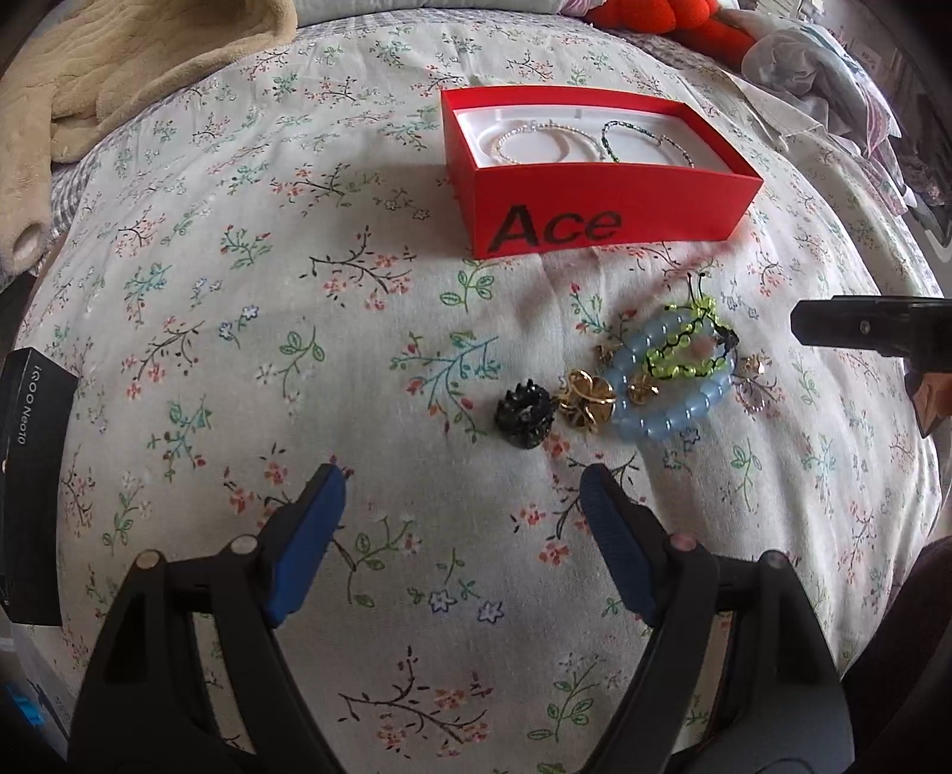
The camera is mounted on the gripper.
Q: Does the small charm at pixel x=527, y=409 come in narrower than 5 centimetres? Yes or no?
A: yes
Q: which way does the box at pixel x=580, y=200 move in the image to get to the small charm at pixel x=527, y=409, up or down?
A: down
